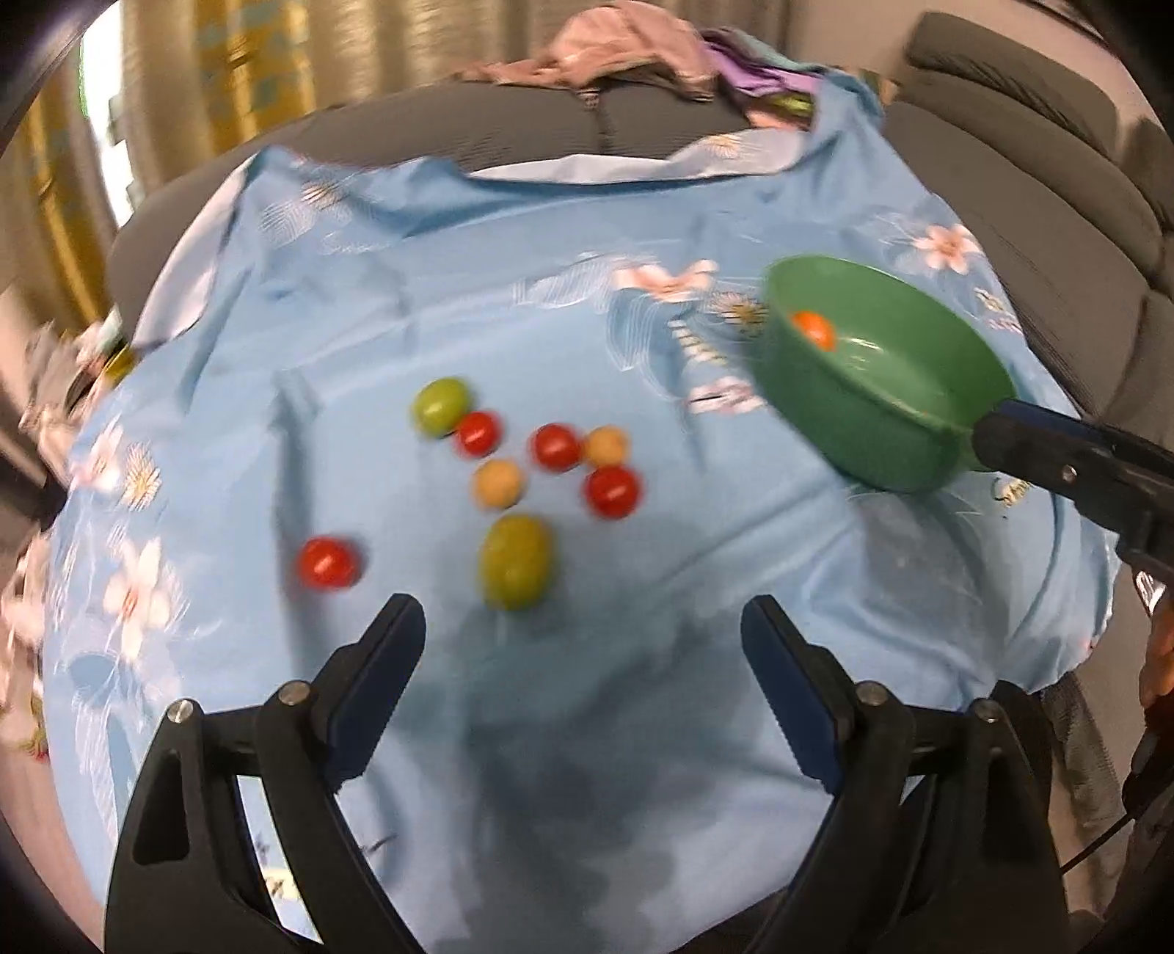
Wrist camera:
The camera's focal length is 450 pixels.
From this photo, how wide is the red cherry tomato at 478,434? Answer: 26 millimeters
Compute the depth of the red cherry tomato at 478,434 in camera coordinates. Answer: 248 millimeters
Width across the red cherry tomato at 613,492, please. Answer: 29 millimeters
